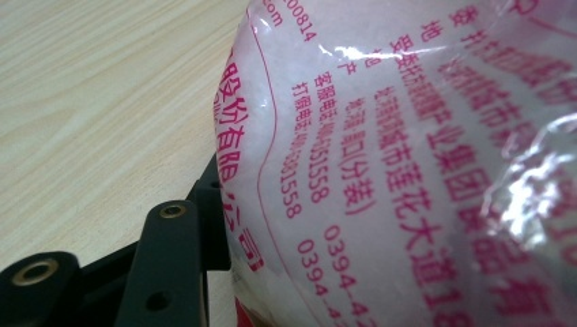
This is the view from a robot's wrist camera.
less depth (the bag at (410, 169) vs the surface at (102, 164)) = The bag at (410, 169)
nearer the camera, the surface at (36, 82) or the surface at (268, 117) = The surface at (268, 117)
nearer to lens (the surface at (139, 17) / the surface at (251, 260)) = The surface at (251, 260)
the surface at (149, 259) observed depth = 6cm
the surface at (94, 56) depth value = 16cm
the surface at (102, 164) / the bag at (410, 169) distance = 12cm
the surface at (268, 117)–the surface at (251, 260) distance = 4cm
